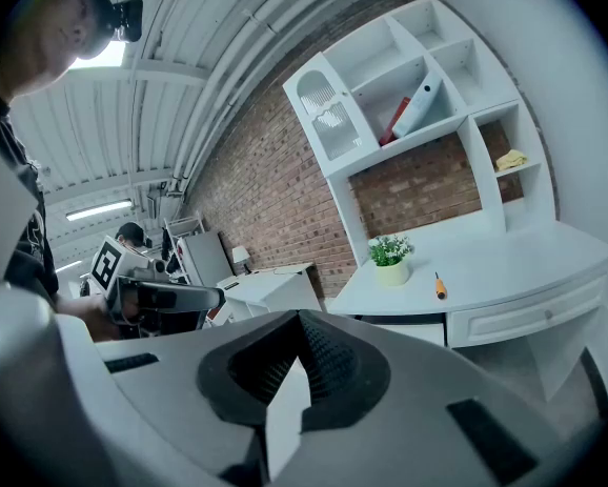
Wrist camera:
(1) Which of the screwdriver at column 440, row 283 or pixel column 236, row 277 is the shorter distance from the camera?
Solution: screwdriver at column 440, row 283
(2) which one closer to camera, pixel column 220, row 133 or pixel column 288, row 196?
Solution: pixel column 288, row 196
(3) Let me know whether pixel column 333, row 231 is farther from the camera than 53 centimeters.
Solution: yep
